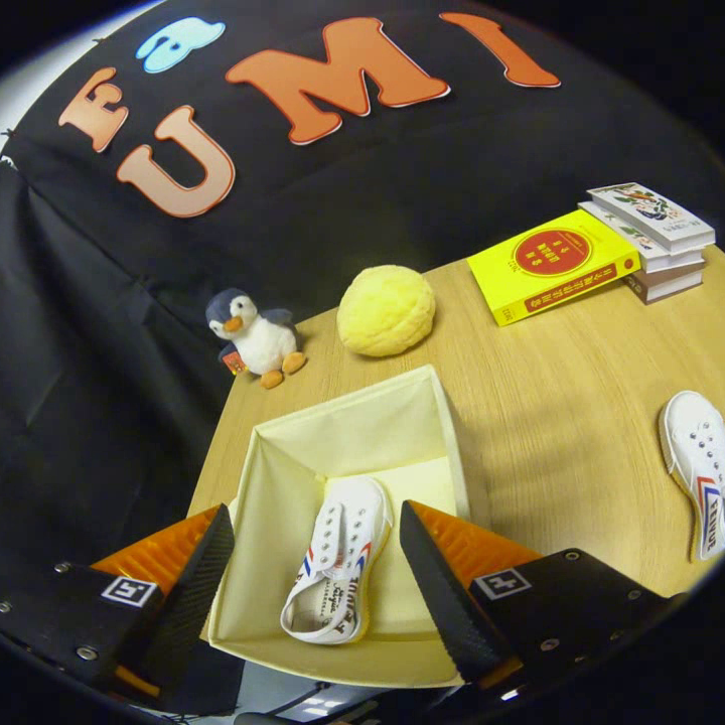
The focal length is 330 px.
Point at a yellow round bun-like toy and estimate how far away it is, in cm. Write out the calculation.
Position in the image: (386, 310)
Edge pixels: (337, 311), (436, 311)
Size in pixels = 436 − 337 = 99 px
Real size ≈ 15.4 cm
Distance = focal length × real size ÷ size in pixels = 330 × 15.4 ÷ 99 = 51.3 cm
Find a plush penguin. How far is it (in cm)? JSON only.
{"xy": [258, 338], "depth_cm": 62.9}
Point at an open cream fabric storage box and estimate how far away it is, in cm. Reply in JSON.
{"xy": [281, 474], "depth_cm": 33.5}
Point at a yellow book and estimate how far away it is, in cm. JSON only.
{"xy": [550, 265], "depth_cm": 37.7}
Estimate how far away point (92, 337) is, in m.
0.813
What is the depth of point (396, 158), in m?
0.504
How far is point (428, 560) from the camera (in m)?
0.096
